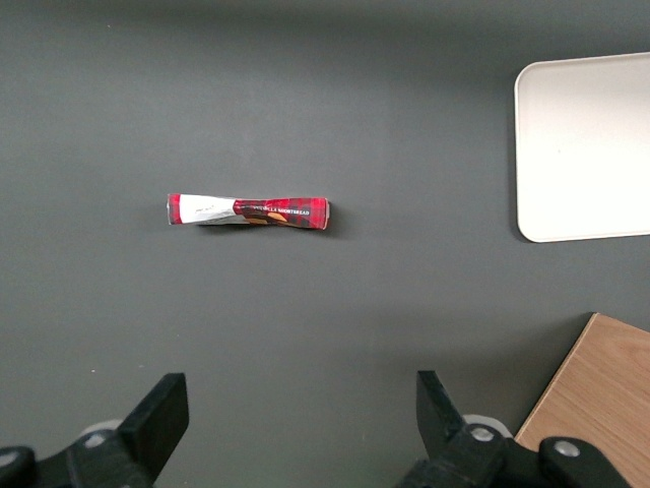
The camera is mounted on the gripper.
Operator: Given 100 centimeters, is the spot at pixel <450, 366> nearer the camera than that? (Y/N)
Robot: Y
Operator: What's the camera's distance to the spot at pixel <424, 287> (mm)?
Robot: about 629 millimeters
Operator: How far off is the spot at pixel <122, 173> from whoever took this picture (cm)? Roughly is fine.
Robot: about 62 centimeters
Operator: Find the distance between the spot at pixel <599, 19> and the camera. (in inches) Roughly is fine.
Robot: about 23 inches
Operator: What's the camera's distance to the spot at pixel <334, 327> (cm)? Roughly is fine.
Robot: about 64 centimeters
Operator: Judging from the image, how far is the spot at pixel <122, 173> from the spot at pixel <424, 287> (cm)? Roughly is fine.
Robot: about 51 centimeters
